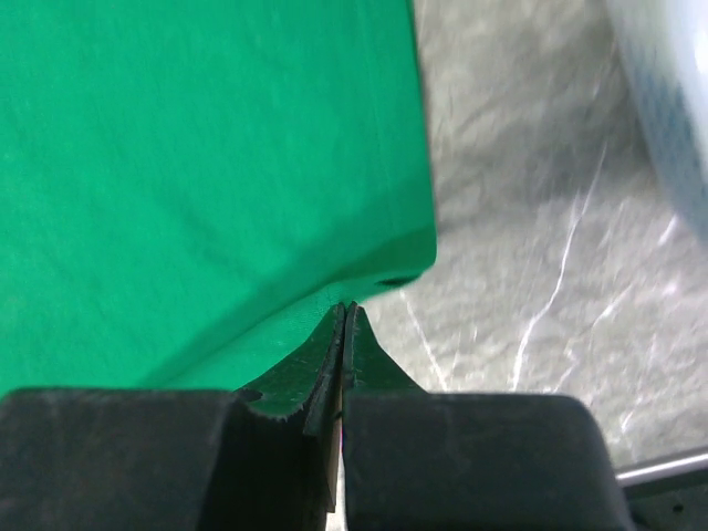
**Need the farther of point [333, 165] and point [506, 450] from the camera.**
Point [333, 165]

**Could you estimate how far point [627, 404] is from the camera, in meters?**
0.240 m

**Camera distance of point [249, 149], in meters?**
0.187 m

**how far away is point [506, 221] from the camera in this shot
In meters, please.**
0.201 m

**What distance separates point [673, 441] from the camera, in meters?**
0.250 m

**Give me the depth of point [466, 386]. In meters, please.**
0.236 m

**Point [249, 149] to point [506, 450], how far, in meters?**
0.178 m

